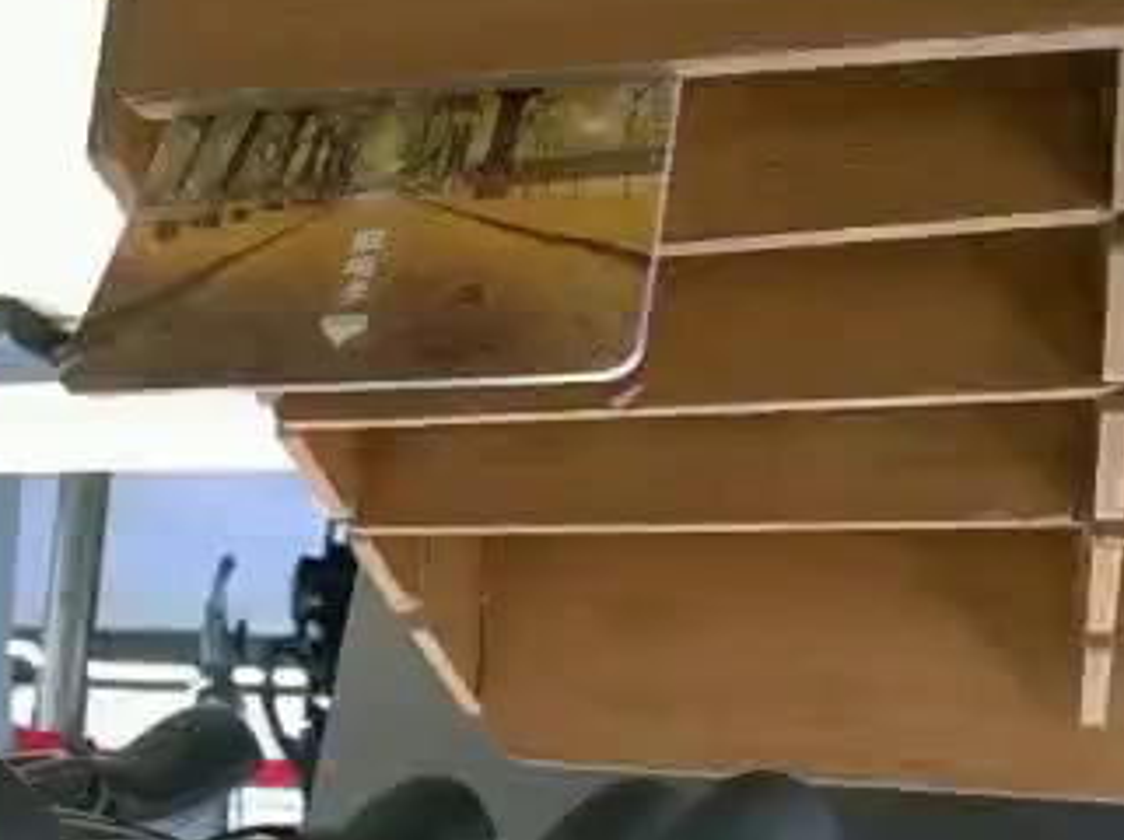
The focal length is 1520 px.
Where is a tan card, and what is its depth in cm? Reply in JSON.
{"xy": [386, 239], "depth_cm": 13.9}
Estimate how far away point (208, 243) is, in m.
0.14
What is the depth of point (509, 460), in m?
0.21
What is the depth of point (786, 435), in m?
0.20
